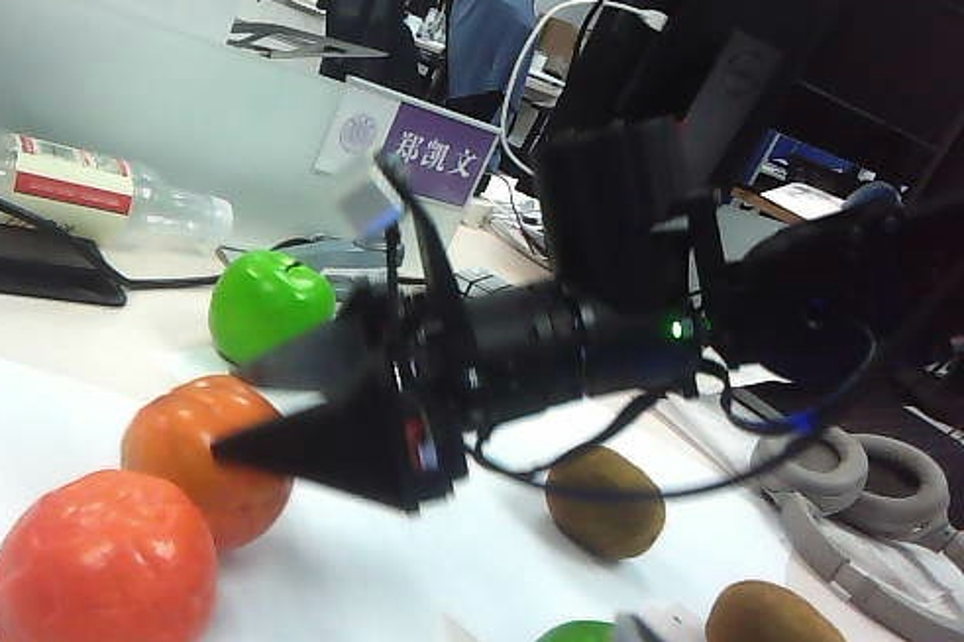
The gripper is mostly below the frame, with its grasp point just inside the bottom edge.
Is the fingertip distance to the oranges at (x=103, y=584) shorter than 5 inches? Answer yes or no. no
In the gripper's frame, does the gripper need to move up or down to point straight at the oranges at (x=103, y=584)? down
